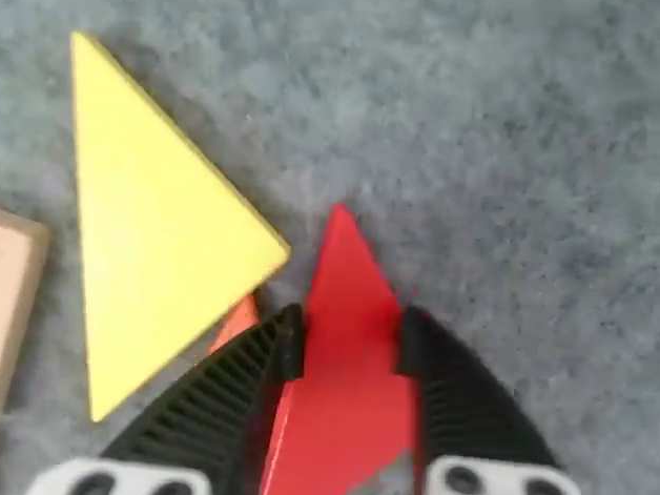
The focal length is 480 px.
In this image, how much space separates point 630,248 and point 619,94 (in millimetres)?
43

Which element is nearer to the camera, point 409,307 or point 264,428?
point 264,428

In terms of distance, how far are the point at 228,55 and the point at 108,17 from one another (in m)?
0.028

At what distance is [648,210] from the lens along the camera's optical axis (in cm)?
13.4

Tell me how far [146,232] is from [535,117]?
104 mm

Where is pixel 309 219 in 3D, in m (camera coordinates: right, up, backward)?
(-0.005, 0.008, -0.127)

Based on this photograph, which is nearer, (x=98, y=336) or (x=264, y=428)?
(x=264, y=428)

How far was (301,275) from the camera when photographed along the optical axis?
0.130 metres

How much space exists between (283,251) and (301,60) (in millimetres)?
47

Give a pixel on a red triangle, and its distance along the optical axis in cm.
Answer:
(339, 255), 12.2 cm

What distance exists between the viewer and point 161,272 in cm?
12.1

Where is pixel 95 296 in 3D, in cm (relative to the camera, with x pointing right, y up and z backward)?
(-6.0, -1.3, -12.2)

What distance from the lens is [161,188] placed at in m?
0.116

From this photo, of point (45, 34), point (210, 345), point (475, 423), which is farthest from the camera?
point (210, 345)

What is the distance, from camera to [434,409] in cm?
9.1

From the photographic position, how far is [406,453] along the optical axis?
14.7 centimetres

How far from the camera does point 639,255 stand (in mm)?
138

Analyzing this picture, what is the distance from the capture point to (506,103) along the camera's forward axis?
12.3 cm
